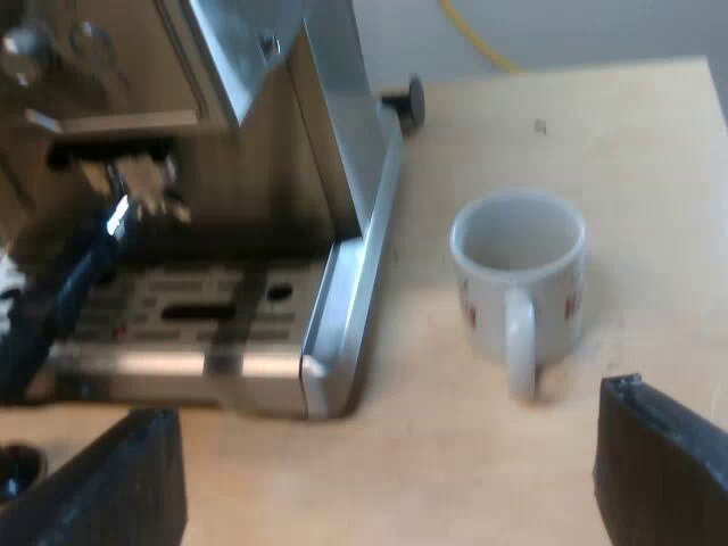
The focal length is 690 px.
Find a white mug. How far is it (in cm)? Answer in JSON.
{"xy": [518, 279], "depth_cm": 40.3}
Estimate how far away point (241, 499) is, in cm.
44.0
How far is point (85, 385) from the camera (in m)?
0.485
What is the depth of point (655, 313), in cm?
48.3
